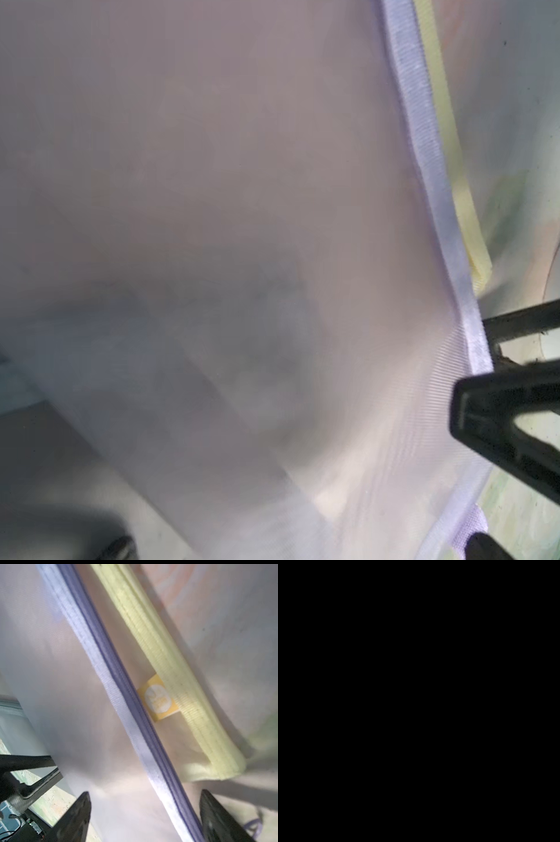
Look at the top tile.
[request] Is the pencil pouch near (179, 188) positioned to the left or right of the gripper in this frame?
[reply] Left
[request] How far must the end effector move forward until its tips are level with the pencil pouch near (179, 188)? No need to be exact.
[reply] 2 cm
